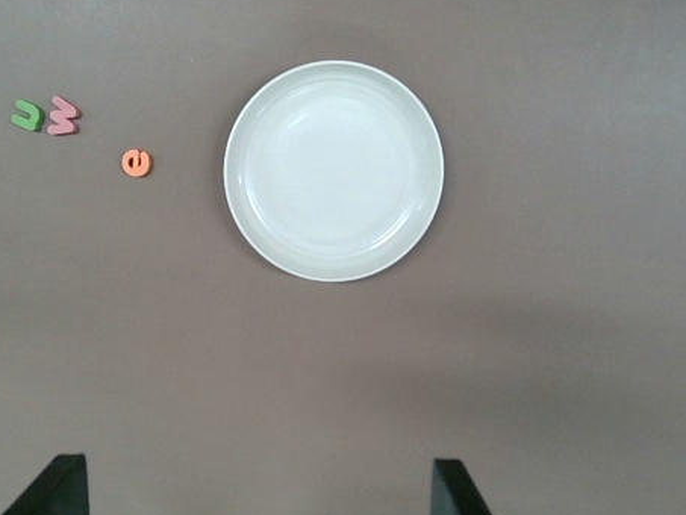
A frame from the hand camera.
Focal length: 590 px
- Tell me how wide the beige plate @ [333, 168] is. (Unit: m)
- 0.199m
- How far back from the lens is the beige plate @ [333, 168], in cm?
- 54.7cm
